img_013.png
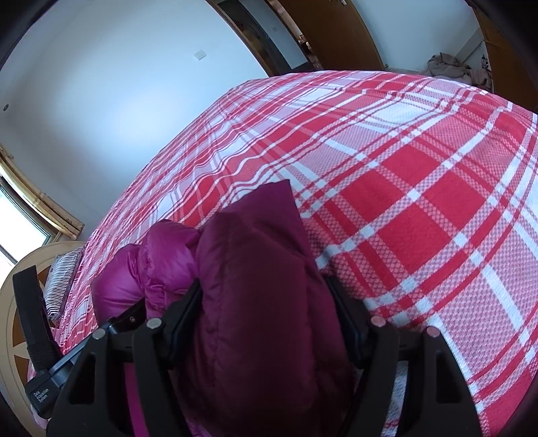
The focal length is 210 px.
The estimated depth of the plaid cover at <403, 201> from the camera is 9.9 centimeters.
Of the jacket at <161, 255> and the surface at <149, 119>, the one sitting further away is the surface at <149, 119>.
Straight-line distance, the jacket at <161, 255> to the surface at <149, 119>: 215.1 centimeters.
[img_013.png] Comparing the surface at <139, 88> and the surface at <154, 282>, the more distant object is the surface at <139, 88>.
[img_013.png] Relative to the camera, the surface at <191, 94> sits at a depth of 161.5 centimeters.
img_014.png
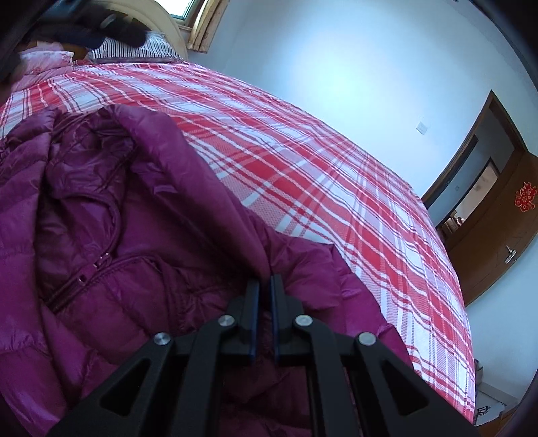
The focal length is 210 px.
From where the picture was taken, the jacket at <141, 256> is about 10.0 centimeters away.
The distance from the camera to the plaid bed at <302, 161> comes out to 31.4 centimeters.
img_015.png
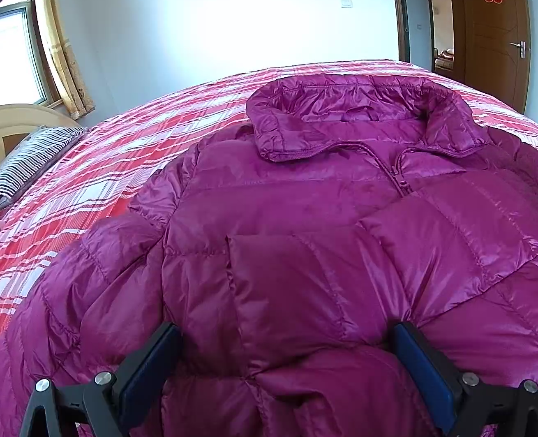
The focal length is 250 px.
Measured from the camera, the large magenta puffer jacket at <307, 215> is 14.2 centimeters away.
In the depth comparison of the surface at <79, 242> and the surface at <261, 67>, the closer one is the surface at <79, 242>.
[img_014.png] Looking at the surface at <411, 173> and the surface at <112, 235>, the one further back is the surface at <411, 173>.
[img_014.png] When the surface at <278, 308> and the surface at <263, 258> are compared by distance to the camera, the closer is the surface at <278, 308>.
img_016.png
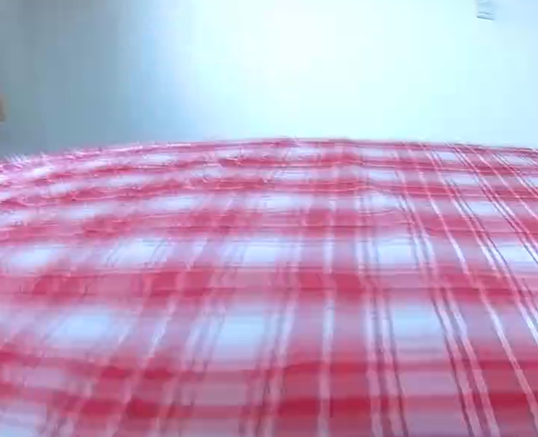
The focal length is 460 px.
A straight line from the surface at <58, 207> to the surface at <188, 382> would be 55.6 centimeters long.
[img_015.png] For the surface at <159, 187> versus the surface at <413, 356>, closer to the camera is the surface at <413, 356>.
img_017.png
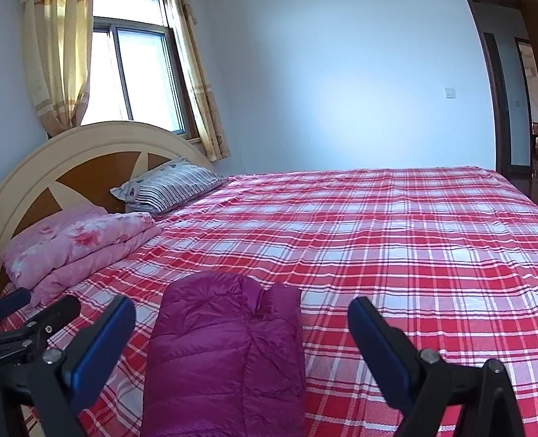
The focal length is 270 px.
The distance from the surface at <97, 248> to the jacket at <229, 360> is 61.7 centimeters.
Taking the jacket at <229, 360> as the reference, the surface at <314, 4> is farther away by 157.5 centimeters.
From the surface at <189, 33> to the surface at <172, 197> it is 136.1 centimeters.
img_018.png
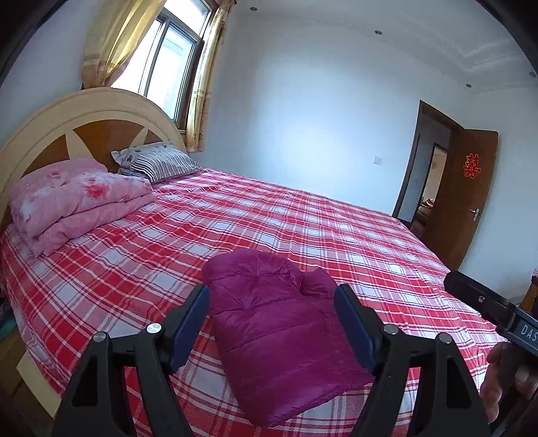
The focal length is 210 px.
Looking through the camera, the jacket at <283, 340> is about 24.5 centimeters away.
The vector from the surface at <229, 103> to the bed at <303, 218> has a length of 197.2 centimeters.
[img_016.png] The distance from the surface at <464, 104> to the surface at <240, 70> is 98.5 centimeters.
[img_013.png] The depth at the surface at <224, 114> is 56.3 centimeters.
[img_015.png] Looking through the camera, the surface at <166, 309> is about 10.7 centimeters away.
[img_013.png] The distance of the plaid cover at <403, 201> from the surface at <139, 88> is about 227.3 centimeters.
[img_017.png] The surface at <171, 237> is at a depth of 87.8 centimeters.
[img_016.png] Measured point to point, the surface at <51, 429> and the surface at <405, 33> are 193.5 centimeters apart.
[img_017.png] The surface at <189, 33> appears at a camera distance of 161.0 centimeters.
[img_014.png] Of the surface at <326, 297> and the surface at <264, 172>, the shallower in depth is the surface at <326, 297>.
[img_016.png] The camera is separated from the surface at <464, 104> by 189.7 centimeters.
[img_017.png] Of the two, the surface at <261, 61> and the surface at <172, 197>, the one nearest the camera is the surface at <172, 197>.
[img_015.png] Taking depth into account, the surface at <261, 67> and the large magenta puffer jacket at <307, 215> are 200.4 centimeters apart.
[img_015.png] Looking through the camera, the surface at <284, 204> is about 15.1 centimeters away.
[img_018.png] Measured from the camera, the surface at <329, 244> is 73.5 centimeters away.
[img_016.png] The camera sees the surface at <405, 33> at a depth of 180.9 centimeters.
